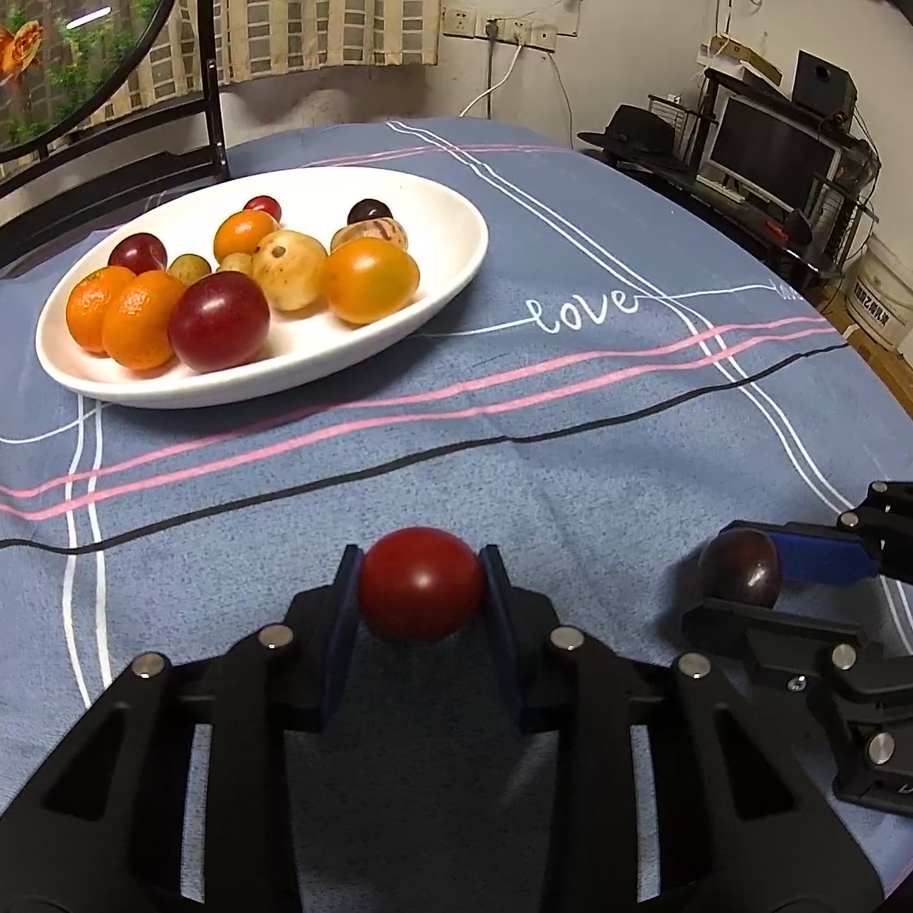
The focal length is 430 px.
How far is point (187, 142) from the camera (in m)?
0.707
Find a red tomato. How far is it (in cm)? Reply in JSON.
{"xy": [421, 584], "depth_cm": 9.9}
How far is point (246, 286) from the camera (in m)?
0.145
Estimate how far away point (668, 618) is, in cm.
11.5
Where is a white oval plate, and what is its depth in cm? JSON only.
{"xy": [448, 236], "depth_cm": 22.2}
